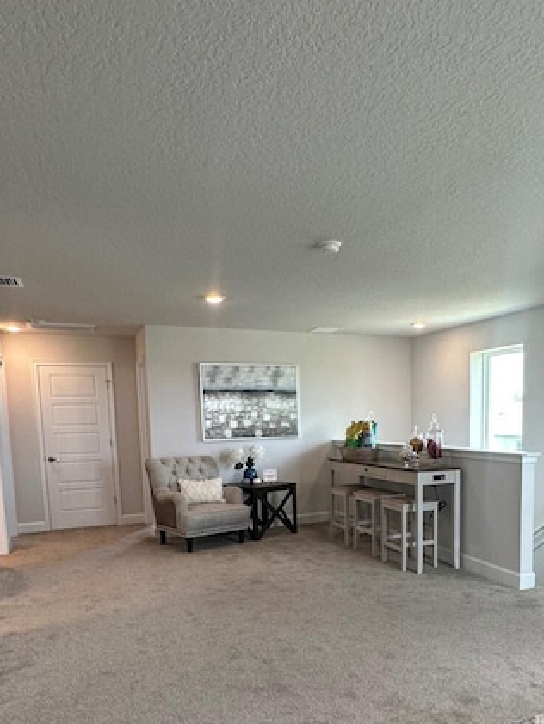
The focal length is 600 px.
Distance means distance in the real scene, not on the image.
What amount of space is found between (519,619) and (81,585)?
333 cm

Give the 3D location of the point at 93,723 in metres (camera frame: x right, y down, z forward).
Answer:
(-0.77, 1.56, 2.42)

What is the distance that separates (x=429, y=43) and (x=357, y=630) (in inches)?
115

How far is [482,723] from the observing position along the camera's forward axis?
2.16 m

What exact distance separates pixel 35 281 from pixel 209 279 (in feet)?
4.05

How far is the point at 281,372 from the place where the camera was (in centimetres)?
719

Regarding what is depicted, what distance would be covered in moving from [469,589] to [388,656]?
1407 mm

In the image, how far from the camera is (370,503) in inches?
212

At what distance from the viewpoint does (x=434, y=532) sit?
489 cm

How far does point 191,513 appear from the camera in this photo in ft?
18.9

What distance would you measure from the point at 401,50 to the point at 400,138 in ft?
1.79

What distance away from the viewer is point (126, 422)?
25.3 ft

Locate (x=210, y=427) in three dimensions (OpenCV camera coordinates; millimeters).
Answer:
(-655, 803, 6870)

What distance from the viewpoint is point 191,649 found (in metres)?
3.20

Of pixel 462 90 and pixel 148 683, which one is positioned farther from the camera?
pixel 148 683

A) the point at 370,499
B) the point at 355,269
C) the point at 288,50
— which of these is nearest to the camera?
the point at 288,50

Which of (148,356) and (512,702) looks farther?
(148,356)

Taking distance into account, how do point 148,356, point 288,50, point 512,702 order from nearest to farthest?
point 288,50 < point 512,702 < point 148,356

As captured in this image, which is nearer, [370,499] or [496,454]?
[496,454]

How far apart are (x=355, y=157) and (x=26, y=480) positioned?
6.05 m

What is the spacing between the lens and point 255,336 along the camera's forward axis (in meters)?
7.13

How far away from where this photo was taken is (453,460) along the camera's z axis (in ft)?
16.1

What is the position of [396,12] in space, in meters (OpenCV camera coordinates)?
(0.34, -0.86, 1.70)
